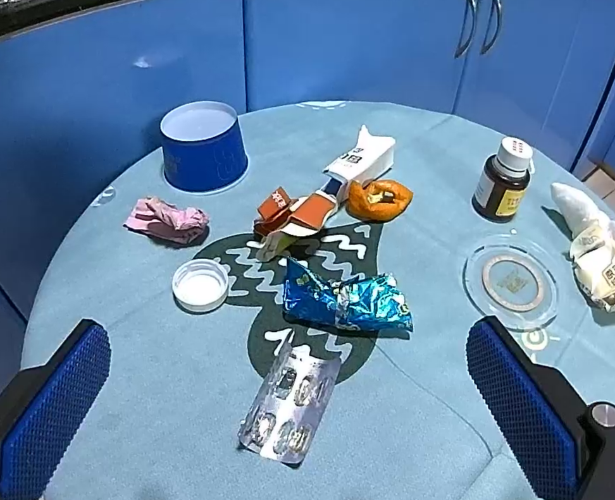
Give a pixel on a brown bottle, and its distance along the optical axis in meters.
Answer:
(502, 187), 0.343 meters

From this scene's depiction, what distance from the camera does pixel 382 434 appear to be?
244 millimetres

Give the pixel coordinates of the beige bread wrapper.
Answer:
[610, 272]

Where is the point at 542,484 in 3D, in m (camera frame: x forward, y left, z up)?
(0.069, -0.047, -0.048)

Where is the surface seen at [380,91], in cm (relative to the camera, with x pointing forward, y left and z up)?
(56.8, -10.3, 21.7)

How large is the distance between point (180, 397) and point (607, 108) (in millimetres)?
1356

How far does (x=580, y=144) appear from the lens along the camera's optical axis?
1.141 m

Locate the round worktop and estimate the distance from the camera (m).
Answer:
(163, 431), 0.236 m

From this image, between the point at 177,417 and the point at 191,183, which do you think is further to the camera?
the point at 191,183

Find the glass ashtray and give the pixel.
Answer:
[509,281]

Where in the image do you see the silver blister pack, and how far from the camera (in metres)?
[289,411], 0.252 metres

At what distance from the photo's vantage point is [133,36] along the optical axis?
1.141ft

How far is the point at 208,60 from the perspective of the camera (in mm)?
410

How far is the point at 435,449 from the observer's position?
23.7 cm

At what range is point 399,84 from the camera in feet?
1.886

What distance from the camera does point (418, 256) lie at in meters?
0.340

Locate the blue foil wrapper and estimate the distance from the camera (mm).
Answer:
(346, 305), 279 mm

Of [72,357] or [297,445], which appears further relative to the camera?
[297,445]

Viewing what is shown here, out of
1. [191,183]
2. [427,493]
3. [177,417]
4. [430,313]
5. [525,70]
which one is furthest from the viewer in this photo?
[525,70]

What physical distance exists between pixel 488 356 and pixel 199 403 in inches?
7.86

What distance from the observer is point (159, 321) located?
28.7 cm

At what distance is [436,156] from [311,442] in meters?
0.311

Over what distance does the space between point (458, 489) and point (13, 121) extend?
47.0 cm
